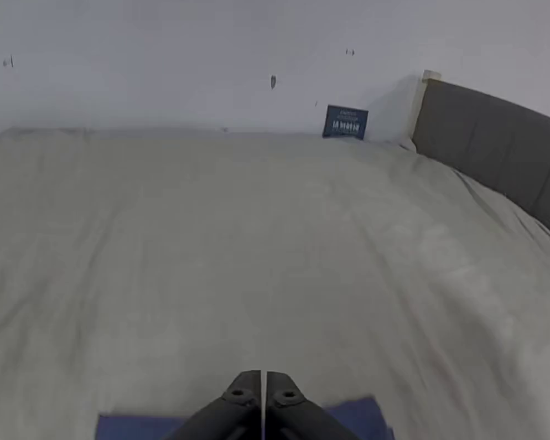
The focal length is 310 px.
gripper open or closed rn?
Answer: It looks closed, with the two black fingers meeting or nearly so.
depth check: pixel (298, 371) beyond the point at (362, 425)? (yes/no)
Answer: Yes
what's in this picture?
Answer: A bed-like surface covered with a wrinkled grey sheet against a scuffed pale wall, with a dark grey headboard-like panel on the right, a small dark blue card or box with white markings by the wall, and blue material under the black gripper at the bottom.
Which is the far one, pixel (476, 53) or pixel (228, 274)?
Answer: Pixel (476, 53)
